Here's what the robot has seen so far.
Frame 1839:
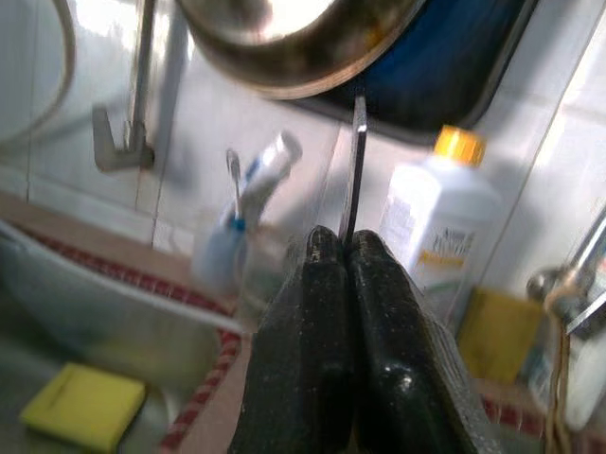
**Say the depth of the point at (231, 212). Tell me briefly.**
That's 38 cm.

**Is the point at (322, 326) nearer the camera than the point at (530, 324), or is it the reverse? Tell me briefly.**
The point at (322, 326) is nearer.

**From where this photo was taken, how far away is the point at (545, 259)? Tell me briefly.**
Looks like 39 cm.

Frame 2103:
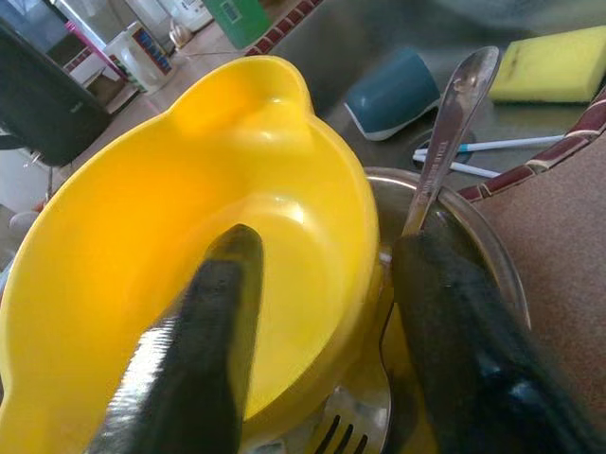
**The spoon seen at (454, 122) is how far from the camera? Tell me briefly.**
Approximately 15 cm.

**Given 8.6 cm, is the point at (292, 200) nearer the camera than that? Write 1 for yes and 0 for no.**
0

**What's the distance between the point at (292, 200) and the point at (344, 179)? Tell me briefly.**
Roughly 5 cm.

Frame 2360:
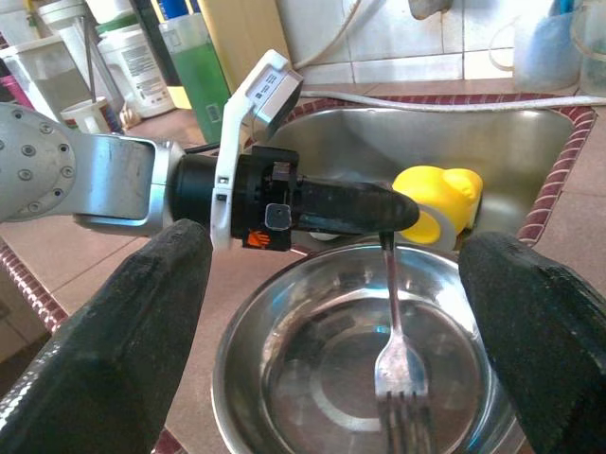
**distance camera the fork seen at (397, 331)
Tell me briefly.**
I'd say 21 cm.

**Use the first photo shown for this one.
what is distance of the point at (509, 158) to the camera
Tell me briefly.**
Around 38 cm.

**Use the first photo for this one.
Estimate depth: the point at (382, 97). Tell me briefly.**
It's roughly 35 cm from the lens.

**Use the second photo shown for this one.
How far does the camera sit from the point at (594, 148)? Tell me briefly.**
The camera is 14 cm from the point at (594, 148).

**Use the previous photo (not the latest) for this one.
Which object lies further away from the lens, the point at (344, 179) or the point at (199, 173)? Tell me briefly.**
The point at (199, 173), by depth.

